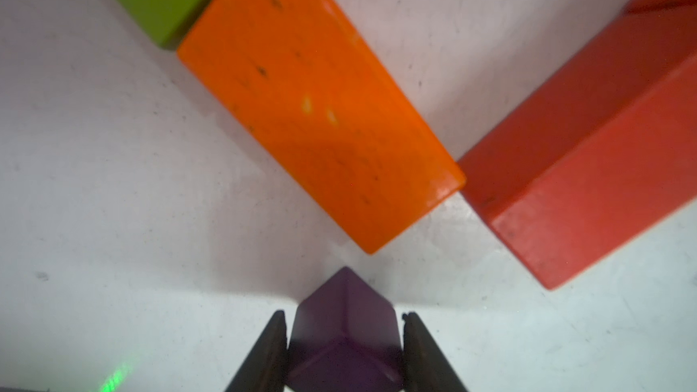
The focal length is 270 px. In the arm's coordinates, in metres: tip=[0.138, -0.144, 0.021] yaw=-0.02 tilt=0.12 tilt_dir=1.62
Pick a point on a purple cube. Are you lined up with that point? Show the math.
Purple cube: at (344, 349)
Where the gripper would land: (341, 326)
Offset right in the image ≈ 0.001 m
Offset up in the image ≈ 0.007 m (as if seen from straight overhead; perspective puts the point's pixel below the landing spot)
Image right, in the arm's axes = (cos(yaw), sin(yaw)) = (cos(-0.02), sin(-0.02)) = (1.000, -0.020)
Image up, in the arm's axes = (-sin(yaw), cos(yaw)) = (0.020, 1.000)
Move = offset right × image right + offset up × image up = 0.001 × (1.000, -0.020) + 0.007 × (0.020, 1.000) = (0.001, 0.007) m
Target = tip + move = (0.138, -0.144) + (0.001, 0.007) = (0.139, -0.137) m
Distance to move = √(0.001² + 0.007²) = 0.007 m
Lined up (within 0.02 m)? 0.007 < 0.02, so yes
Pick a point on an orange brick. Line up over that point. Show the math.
Orange brick: at (320, 102)
Where the gripper would land: (341, 326)
Offset right in the image ≈ -0.003 m
Offset up in the image ≈ 0.074 m
Image right, in the arm's axes = (cos(yaw), sin(yaw)) = (cos(-0.02), sin(-0.02)) = (1.000, -0.020)
Image up, in the arm's axes = (-sin(yaw), cos(yaw)) = (0.020, 1.000)
Move = offset right × image right + offset up × image up = -0.003 × (1.000, -0.020) + 0.074 × (0.020, 1.000) = (-0.002, 0.074) m
Target = tip + move = (0.138, -0.144) + (-0.002, 0.074) = (0.136, -0.070) m
Distance to move = √((-0.002)² + 0.074²) = 0.074 m
Lined up to begin with (within 0.02 m)? 0.074 ≥ 0.02, so no
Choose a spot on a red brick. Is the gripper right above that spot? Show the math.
Red brick: at (600, 154)
Where the gripper would land: (341, 326)
Offset right in the image ≈ 0.057 m
Offset up in the image ≈ 0.063 m
Image right, in the arm's axes = (cos(yaw), sin(yaw)) = (cos(-0.02), sin(-0.02)) = (1.000, -0.020)
Image up, in the arm's axes = (-sin(yaw), cos(yaw)) = (0.020, 1.000)
Move = offset right × image right + offset up × image up = 0.057 × (1.000, -0.020) + 0.063 × (0.020, 1.000) = (0.058, 0.062) m
Target = tip + move = (0.138, -0.144) + (0.058, 0.062) = (0.196, -0.082) m
Distance to move = √(0.058² + 0.062²) = 0.085 m
Lined up (within 0.02 m)? 0.085 ≥ 0.02, so no
